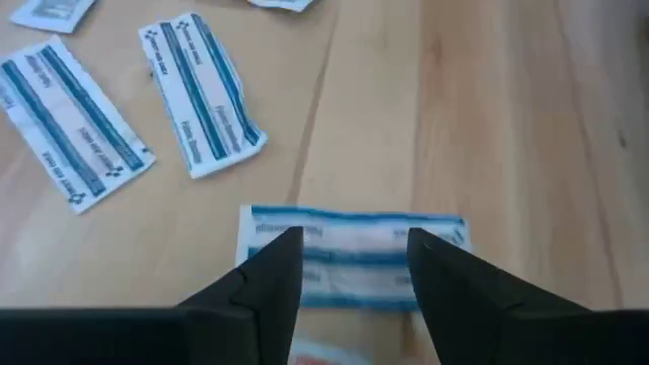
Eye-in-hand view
The off-center distance of the narrow white strip packet near (91, 151) from the gripper centerline is 102 mm left.
In the gripper's forward direction, the gap from the tips to the narrow white strip packet near (91, 151) measures 29 mm.
In camera coordinates, the white-and-blue fabric bandage strip near (357, 274) has a depth of 114 mm.
